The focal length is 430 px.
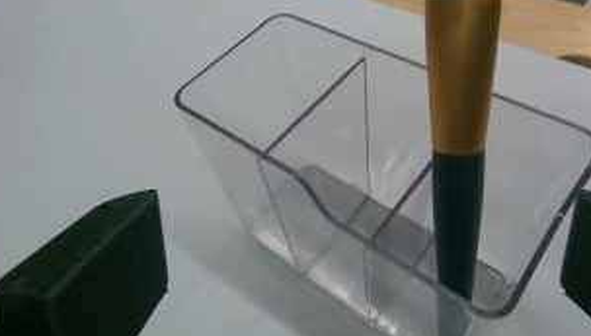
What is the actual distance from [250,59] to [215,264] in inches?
4.34

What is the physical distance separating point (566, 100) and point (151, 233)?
0.264 m

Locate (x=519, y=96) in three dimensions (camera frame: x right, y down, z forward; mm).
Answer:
(143, -45, 262)

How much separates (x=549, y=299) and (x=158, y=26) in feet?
1.145

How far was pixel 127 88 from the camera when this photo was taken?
1.078ft

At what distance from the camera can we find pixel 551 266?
0.195m

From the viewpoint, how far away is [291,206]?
5.66 inches

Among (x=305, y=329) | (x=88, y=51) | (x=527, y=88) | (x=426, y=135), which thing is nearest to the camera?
(x=426, y=135)

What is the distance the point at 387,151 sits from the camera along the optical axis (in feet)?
0.646

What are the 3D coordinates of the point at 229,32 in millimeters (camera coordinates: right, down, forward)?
(-53, -110, 353)

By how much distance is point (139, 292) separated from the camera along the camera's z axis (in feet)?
0.272

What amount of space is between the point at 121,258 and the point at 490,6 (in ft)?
0.355

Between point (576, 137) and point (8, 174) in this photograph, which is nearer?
point (576, 137)

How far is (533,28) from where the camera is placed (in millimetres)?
330

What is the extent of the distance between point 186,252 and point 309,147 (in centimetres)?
11.0

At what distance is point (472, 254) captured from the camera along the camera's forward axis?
0.478 feet

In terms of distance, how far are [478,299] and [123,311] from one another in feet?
0.542

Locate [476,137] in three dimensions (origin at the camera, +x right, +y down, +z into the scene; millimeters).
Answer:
(55, -9, 126)

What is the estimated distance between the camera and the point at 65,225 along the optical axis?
25.8cm

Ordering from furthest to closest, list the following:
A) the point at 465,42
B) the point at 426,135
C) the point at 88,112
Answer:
the point at 88,112 → the point at 426,135 → the point at 465,42

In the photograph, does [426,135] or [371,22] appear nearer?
[426,135]

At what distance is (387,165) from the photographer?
20.6 centimetres

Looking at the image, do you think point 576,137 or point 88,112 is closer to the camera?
point 576,137
